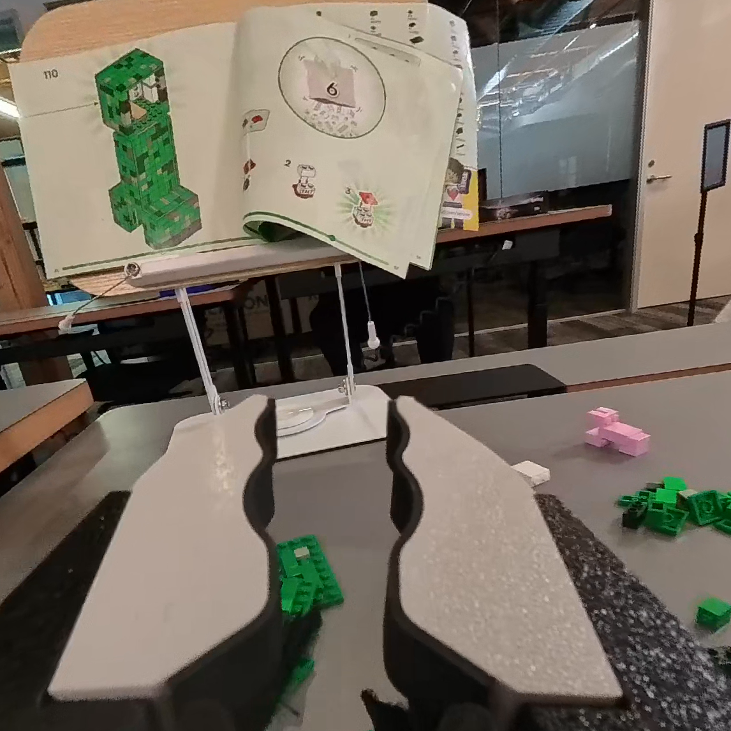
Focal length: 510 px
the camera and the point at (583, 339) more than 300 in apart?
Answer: No
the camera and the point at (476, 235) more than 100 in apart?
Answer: No
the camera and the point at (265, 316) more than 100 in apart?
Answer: Yes
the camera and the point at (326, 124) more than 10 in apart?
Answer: Yes
